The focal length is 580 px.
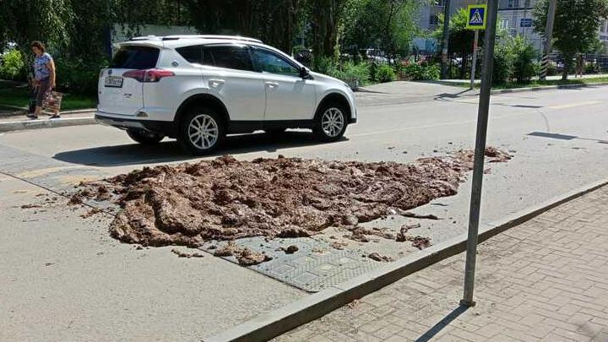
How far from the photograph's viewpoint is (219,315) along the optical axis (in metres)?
3.80

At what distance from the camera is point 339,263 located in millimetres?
4770

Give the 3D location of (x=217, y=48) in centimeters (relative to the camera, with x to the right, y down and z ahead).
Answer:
(-147, -207, 986)

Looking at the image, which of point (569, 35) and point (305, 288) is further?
point (569, 35)

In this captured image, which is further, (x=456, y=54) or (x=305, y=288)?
(x=456, y=54)

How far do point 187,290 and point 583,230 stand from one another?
4288 millimetres

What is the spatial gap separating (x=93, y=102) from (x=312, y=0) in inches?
453

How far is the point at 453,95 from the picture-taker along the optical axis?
23625 millimetres

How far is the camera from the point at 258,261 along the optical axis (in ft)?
15.4

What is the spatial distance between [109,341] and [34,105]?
479 inches

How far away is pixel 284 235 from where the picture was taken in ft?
17.6

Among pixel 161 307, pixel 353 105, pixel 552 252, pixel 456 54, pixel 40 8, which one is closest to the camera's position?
pixel 161 307

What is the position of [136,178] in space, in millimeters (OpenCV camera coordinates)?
(-1971, 89, 6844)

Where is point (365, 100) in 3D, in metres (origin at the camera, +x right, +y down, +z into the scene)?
(2.14, -2.46, 20.39)

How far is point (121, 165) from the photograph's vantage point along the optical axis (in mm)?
8648

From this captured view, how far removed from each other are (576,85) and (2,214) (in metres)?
34.2

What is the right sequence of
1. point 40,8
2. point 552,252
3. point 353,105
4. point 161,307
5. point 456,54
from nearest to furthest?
point 161,307, point 552,252, point 353,105, point 40,8, point 456,54

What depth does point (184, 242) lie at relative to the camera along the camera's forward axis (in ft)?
16.7

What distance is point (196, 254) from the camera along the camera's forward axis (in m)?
4.84

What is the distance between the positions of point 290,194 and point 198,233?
55.5 inches

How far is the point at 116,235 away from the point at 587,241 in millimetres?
4552

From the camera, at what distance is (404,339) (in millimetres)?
3711

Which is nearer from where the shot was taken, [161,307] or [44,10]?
[161,307]
